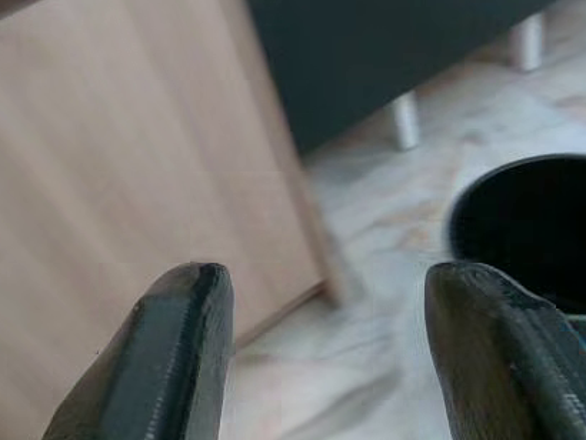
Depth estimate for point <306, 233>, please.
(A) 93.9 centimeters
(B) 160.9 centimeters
A
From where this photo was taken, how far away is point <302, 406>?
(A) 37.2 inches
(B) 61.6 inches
A
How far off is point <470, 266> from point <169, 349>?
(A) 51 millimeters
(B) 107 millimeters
A
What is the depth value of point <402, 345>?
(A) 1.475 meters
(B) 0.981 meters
B
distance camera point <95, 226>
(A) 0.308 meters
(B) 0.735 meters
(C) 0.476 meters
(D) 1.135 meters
B
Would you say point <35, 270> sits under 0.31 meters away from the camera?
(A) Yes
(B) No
B
